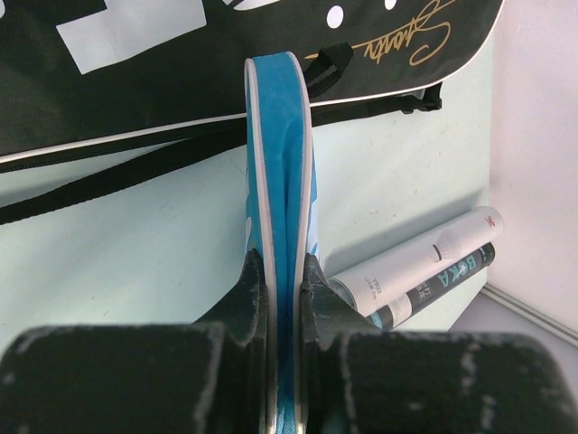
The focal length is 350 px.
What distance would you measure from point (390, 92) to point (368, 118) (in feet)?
0.128

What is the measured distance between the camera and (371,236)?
49.4cm

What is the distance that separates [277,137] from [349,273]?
13.87 inches

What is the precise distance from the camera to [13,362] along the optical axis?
0.107 feet

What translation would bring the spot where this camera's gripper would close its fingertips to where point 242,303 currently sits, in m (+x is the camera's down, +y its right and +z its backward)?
(0.004, -0.011, 0.057)

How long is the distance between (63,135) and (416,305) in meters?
0.500

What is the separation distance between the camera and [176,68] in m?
0.222

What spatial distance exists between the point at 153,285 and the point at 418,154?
1.222 ft

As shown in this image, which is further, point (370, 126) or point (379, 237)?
point (379, 237)

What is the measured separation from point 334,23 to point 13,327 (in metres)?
0.332

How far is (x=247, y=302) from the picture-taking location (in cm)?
9.3

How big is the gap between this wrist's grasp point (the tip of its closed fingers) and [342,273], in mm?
317

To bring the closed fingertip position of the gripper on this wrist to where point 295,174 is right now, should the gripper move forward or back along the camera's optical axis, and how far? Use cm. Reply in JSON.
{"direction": "back", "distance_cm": 3.1}

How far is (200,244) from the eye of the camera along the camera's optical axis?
320mm

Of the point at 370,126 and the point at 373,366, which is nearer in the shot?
the point at 373,366

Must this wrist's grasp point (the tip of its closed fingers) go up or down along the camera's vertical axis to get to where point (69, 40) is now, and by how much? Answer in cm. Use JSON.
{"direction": "up", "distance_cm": 10.8}

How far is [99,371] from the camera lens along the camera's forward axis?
0.032m

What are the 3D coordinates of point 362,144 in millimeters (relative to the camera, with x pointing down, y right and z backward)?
(-86, 80, -400)

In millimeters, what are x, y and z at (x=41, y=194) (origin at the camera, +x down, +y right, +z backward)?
(-16, -160, -223)

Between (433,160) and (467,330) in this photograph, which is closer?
(433,160)

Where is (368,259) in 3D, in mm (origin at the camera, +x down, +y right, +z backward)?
(57, 110, -513)

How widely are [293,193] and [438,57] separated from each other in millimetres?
349

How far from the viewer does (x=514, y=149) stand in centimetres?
59.3

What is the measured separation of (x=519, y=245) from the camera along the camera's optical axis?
2.503 ft

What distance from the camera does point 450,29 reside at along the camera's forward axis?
370mm

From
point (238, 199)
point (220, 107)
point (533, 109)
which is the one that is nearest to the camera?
point (220, 107)

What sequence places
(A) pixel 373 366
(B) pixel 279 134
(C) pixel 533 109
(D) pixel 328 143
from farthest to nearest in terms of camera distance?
(C) pixel 533 109 → (D) pixel 328 143 → (B) pixel 279 134 → (A) pixel 373 366
